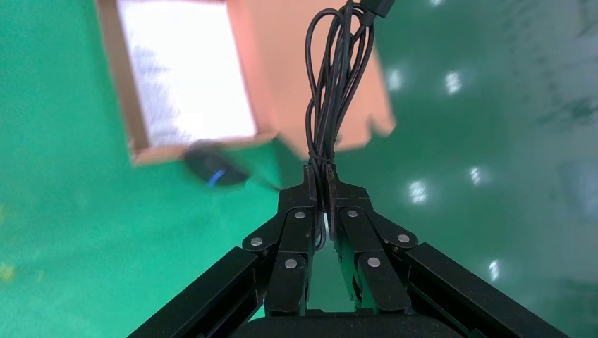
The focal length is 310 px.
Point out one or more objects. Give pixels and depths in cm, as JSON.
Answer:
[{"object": "box", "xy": [134, 120], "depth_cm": 35.0}, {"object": "mouse", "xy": [211, 167], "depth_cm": 39.3}]

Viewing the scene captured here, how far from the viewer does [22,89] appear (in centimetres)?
30.4

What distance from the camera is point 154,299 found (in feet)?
1.127

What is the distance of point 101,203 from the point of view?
1.075 ft

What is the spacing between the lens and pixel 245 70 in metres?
0.428

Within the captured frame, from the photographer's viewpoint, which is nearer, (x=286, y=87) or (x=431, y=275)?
(x=431, y=275)

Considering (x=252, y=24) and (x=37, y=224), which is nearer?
(x=37, y=224)

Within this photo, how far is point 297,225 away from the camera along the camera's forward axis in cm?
10.9

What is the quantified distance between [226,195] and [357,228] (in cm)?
31.7

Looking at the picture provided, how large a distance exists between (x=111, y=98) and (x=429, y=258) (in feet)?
1.218

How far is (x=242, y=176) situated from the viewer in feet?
1.358

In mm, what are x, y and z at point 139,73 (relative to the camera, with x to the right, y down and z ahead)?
(-189, -116, 358)

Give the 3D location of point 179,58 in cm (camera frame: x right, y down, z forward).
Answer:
(-15.2, -14.2, 38.3)

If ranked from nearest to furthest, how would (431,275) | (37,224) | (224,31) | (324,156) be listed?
(431,275) < (324,156) < (37,224) < (224,31)

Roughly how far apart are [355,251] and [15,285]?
0.353 m

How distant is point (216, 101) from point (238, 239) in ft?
0.602

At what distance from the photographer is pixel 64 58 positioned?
325 mm

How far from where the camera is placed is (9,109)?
29.7 centimetres
